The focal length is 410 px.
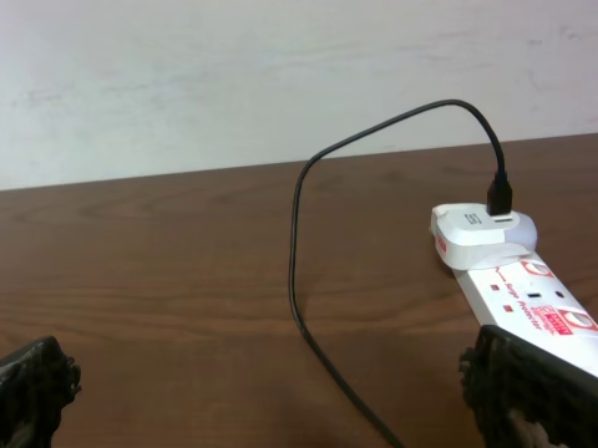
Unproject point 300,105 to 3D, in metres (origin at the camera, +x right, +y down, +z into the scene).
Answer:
(0.001, -0.170, 0.580)

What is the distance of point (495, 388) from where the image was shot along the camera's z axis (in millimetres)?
92

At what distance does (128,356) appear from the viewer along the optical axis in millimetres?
315

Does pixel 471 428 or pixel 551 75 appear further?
pixel 551 75

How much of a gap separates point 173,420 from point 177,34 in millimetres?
472

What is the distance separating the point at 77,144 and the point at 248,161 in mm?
270

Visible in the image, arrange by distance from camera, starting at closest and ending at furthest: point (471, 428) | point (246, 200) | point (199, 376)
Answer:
point (471, 428)
point (199, 376)
point (246, 200)

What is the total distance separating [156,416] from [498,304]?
0.831 feet

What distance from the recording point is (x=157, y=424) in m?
0.26

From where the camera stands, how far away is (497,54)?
1.810 feet

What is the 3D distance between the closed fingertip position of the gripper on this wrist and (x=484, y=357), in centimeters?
5.2

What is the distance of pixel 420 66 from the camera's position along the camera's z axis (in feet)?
1.83

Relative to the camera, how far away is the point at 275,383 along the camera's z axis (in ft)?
0.93

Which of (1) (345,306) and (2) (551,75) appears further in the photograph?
(2) (551,75)

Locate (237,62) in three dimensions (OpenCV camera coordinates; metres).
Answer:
(-0.085, -0.221, 0.546)

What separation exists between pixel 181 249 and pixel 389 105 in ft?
1.16

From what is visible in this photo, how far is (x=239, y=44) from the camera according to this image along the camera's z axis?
0.53 m

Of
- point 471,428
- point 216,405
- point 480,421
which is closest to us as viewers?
point 480,421

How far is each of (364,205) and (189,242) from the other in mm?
206

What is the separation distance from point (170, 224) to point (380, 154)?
0.31 m

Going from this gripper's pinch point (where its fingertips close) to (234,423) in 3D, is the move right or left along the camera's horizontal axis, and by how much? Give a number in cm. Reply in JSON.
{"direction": "left", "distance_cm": 3.2}

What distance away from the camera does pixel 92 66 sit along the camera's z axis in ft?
1.77

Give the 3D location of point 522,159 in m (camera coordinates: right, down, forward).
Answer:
(0.280, -0.081, 0.537)

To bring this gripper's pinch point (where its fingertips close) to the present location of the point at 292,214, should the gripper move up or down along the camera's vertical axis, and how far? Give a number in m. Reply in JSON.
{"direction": "up", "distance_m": 0.045}

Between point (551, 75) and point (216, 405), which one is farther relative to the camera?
point (551, 75)

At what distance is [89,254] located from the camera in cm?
45.1

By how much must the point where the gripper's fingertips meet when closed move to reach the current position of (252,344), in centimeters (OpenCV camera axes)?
(-2.8, 6.0, 22.2)
